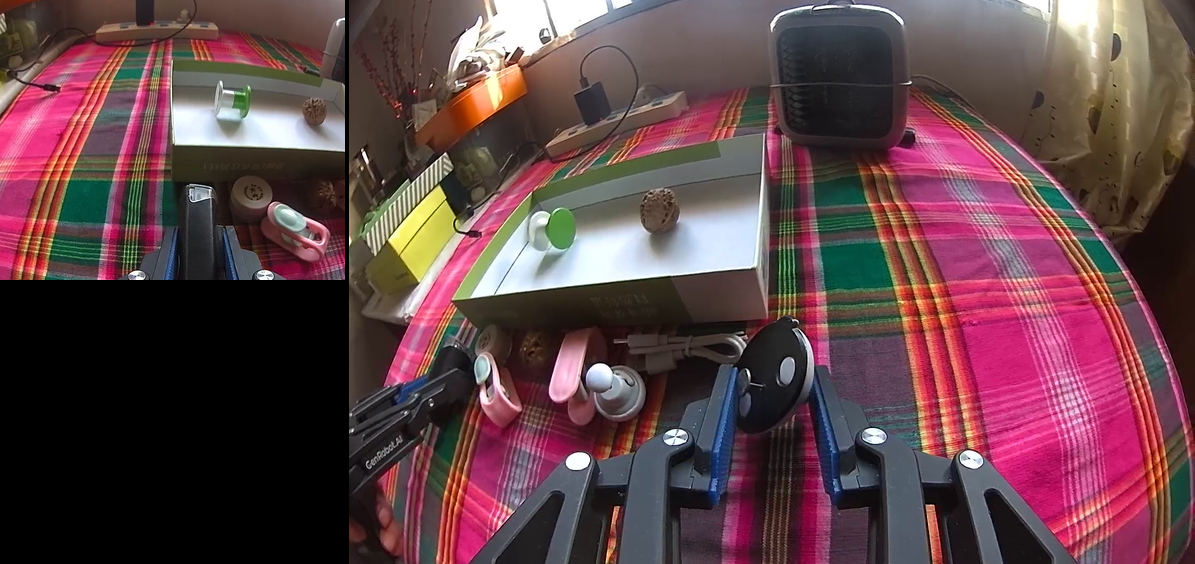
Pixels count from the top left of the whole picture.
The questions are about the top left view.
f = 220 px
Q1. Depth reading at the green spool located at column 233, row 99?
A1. 205 mm

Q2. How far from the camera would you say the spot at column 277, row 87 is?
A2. 260 mm

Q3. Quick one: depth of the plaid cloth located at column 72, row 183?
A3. 161 mm

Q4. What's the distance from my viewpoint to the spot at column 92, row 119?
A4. 220 mm

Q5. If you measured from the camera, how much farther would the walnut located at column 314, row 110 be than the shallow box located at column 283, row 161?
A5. 64 mm

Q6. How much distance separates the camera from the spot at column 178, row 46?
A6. 393 mm

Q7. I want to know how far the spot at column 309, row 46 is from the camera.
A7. 526 mm

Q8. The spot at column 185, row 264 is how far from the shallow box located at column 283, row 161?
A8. 101 mm

